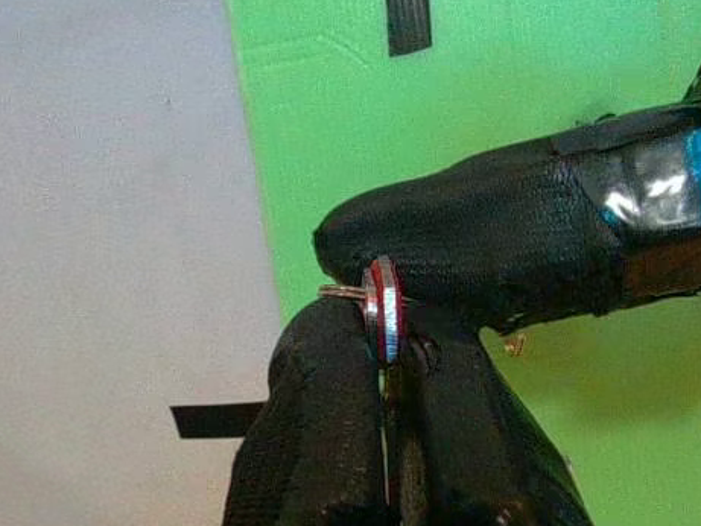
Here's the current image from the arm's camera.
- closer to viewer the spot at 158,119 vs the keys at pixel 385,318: the keys at pixel 385,318
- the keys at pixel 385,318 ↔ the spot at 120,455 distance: 26 centimeters
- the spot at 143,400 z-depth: 30 centimeters
